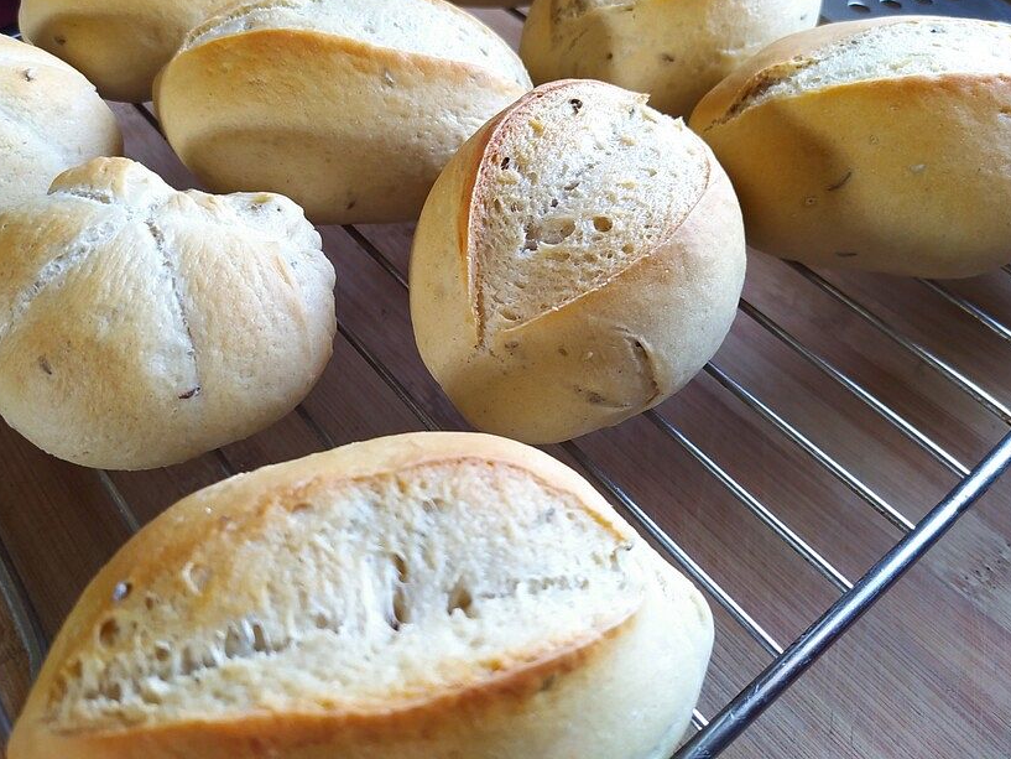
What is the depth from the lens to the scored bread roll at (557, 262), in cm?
20.7
